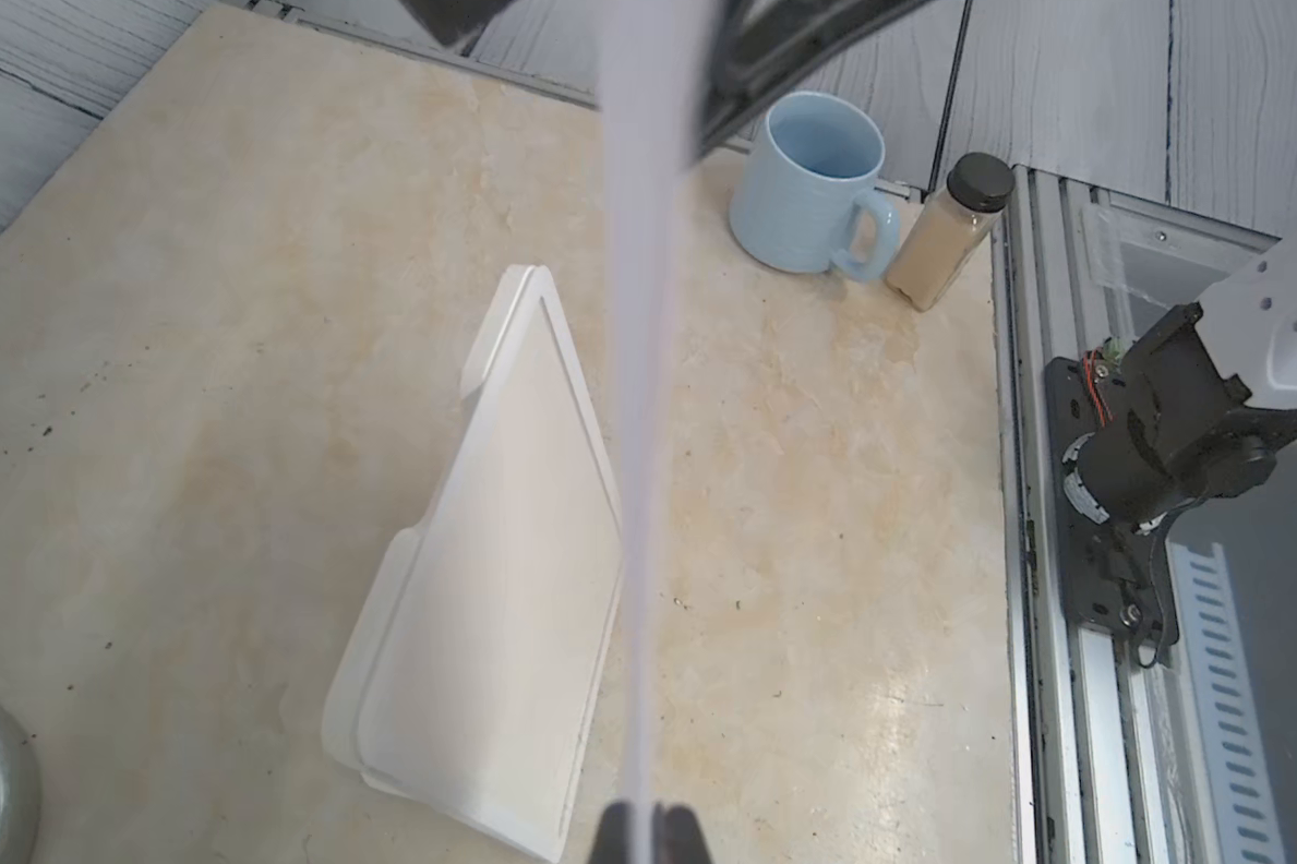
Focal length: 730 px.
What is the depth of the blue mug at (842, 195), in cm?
50.4
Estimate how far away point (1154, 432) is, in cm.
43.1
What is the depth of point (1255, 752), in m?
0.424
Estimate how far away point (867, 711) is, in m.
0.410
